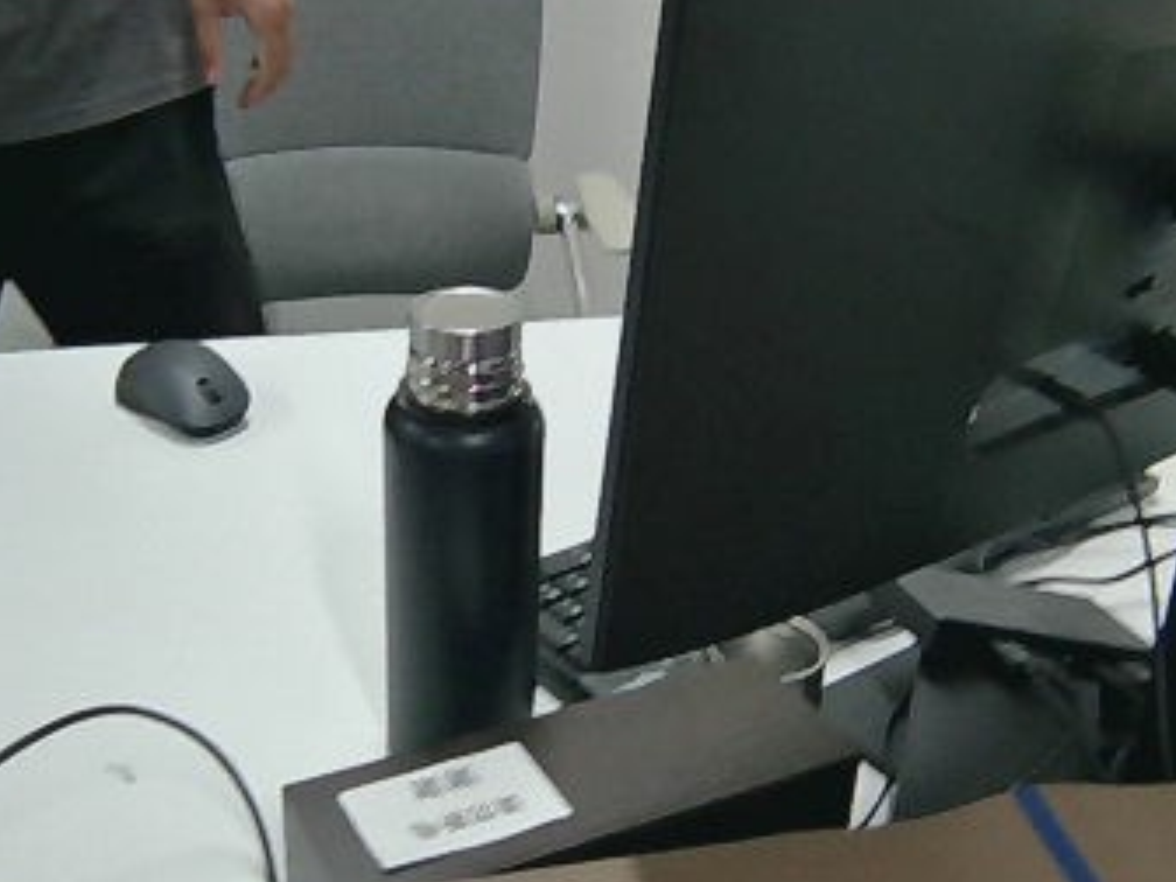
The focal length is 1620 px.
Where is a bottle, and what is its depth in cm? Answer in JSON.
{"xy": [463, 463], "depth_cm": 67.0}
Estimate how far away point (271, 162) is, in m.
1.922
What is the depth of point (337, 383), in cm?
111.7
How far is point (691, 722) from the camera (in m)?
0.687
